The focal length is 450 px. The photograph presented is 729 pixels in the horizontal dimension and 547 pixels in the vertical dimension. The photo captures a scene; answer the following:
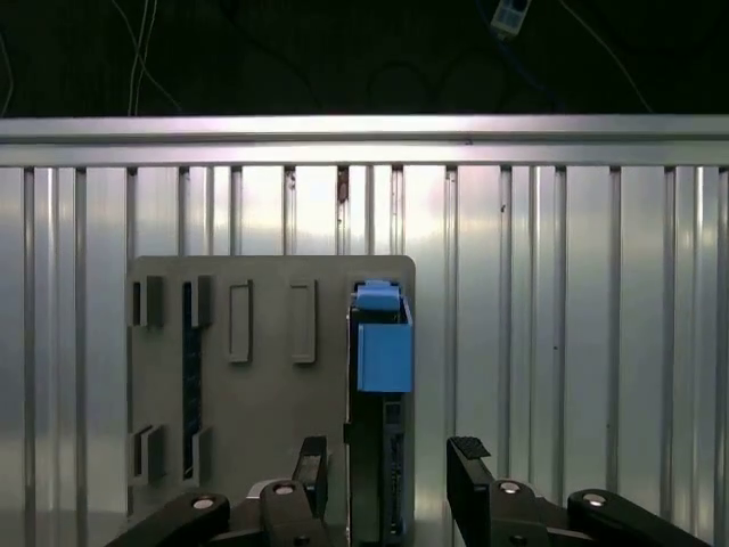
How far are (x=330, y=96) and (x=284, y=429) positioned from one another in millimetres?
926

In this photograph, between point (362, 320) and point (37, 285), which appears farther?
point (37, 285)

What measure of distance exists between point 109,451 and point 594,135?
431mm

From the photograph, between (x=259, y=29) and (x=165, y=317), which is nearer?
(x=165, y=317)

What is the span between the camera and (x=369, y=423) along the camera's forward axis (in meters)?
0.179

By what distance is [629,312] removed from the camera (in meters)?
0.329

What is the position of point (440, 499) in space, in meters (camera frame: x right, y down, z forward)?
(0.058, 0.164, 0.334)

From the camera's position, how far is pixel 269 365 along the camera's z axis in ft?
1.073

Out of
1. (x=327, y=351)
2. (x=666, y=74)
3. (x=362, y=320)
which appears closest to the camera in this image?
(x=362, y=320)

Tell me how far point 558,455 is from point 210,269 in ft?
0.951

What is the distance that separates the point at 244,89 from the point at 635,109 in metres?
0.930

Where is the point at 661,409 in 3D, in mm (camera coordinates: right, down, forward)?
(220, 96, 329)

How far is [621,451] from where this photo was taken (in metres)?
0.330

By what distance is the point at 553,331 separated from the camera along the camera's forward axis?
331 mm

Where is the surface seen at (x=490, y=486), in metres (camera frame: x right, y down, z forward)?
(0.033, 0.053, 0.115)

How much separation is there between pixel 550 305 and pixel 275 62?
993 mm

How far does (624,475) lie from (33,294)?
0.464 metres

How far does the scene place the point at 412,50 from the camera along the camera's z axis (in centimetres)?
107.7

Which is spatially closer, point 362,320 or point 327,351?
point 362,320

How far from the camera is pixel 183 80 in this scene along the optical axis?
3.585 feet

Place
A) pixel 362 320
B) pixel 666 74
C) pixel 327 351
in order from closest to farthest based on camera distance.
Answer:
pixel 362 320 < pixel 327 351 < pixel 666 74

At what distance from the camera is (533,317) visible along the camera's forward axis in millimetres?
332

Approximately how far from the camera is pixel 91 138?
33.8 centimetres
